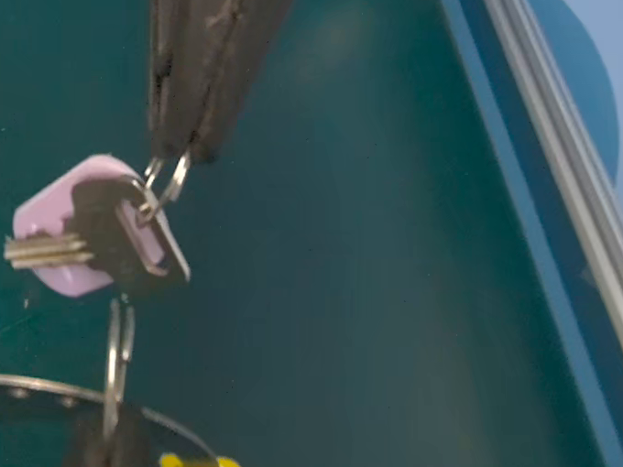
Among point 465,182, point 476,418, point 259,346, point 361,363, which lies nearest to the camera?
point 259,346

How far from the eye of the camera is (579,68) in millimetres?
739

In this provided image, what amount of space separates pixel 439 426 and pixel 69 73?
342mm

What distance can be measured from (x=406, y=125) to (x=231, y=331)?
31.9cm

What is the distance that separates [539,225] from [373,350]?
0.29 m

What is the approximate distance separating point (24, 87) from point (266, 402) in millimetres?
233

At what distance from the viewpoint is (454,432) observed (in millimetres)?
525

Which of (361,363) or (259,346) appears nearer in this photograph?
(259,346)

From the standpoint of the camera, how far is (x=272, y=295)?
447mm

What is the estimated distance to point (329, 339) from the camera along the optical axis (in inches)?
18.45

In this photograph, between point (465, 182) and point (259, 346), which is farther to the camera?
point (465, 182)

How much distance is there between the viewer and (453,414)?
0.53 m

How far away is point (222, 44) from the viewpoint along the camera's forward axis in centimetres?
8.3

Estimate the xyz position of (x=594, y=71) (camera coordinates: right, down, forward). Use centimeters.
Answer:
(26.6, -15.9, 72.7)

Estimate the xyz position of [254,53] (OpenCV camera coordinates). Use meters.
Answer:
(-0.008, -0.023, 0.087)

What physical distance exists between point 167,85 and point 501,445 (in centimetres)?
51.4

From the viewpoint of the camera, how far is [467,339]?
0.58 m

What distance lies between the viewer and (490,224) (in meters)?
0.68

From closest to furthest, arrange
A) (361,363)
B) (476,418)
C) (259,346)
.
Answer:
1. (259,346)
2. (361,363)
3. (476,418)

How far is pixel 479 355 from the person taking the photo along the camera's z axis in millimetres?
582

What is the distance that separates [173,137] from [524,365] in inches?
22.58

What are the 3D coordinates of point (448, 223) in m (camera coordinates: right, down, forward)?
(0.111, -0.015, 0.633)

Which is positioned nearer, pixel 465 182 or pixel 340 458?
pixel 340 458
